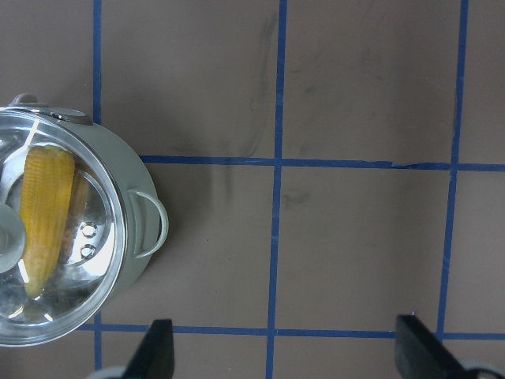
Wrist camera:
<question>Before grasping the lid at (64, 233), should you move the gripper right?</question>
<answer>No</answer>
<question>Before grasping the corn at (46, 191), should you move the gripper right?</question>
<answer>No</answer>
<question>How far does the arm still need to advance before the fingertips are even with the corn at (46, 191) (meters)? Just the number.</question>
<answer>0.24</answer>
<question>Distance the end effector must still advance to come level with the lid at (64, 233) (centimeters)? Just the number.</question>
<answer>26</answer>
